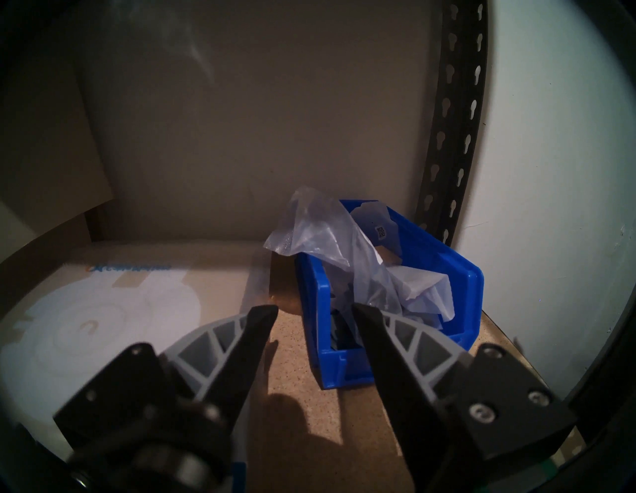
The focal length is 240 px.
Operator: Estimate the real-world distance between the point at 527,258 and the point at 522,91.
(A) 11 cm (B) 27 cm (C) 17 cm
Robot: B
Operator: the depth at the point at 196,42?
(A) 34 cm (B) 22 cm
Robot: B
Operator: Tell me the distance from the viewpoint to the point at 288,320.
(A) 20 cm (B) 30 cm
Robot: A
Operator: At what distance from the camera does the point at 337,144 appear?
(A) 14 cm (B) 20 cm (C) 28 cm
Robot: C
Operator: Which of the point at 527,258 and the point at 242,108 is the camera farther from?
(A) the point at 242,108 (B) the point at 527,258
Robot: B
